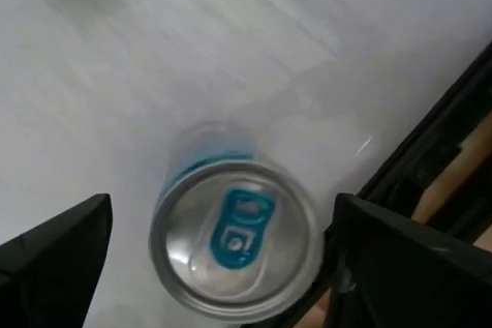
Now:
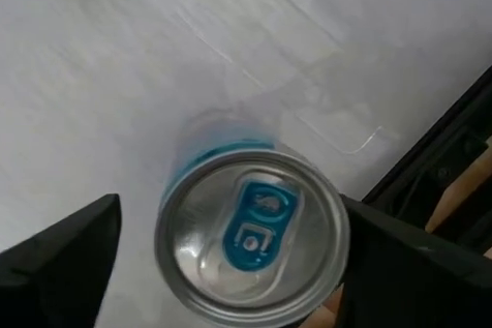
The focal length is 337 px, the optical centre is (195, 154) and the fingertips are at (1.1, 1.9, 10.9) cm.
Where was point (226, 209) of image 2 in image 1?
[212, 214]
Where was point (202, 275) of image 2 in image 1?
[193, 275]
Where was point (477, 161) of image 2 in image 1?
[454, 163]
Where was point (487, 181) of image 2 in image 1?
[465, 182]
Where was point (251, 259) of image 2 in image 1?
[236, 258]
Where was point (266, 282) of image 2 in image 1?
[250, 279]
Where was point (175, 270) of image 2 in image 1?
[168, 271]
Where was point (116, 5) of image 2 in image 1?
[111, 26]
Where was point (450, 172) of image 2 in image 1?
[427, 174]
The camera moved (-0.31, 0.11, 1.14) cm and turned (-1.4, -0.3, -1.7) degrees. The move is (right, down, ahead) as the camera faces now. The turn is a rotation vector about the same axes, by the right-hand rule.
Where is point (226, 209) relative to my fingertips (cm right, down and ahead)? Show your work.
In image 1: (212, 214)
Lens distortion: small
With the camera's turn undone = (212, 214) rotated by (1.4, 0.3, 1.7) degrees = (212, 206)
Disparity in x = 212 − 226 = -14 px
Pixels from centre = 212 − 195 = 17 px
Depth = (focal length × move right − pixels from centre × move ahead) / disparity = (337 × (-0.31) − 17 × 1.14) / (-14) = (-104.47 − 19.38) / (-14) = -123.85 / (-14) = 8.8 cm
Right of the camera = (x − centre x) × depth / focal length = (226 − 195) × 8.8 / 337 = 0.8 cm
Down from the camera = (y − centre y) × depth / focal length = (209 − 154) × 8.8 / 337 = 1.4 cm
Offset = (right, down, depth) − fingertips = (0.8, 1.4, 8.8) − (1.1, 1.9, 10.9) = (-0.3, -0.5, -2.1) cm
Is that point where the fingertips would close? maybe
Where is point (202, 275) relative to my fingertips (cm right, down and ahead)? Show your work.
In image 1: (193, 275)
Lens distortion: small
With the camera's turn undone = (193, 275) rotated by (1.4, 0.3, 1.7) degrees = (191, 266)
Disparity in x = 191 − 202 = -11 px
Pixels from centre = 191 − 195 = -4 px
Depth = (focal length × move right − pixels from centre × move ahead) / disparity = (337 × (-0.31) − (-4) × 1.14) / (-11) = (-104.47 − (-4.56)) / (-11) = -99.91 / (-11) = 9.1 cm
Right of the camera = (x − centre x) × depth / focal length = (202 − 195) × 9.1 / 337 = 0.2 cm
Down from the camera = (y − centre y) × depth / focal length = (275 − 154) × 9.1 / 337 = 3.3 cm
Offset = (right, down, depth) − fingertips = (0.2, 3.3, 9.1) − (1.1, 1.9, 10.9) = (-0.9, 1.4, -1.8) cm
Is that point where the fingertips would close? yes
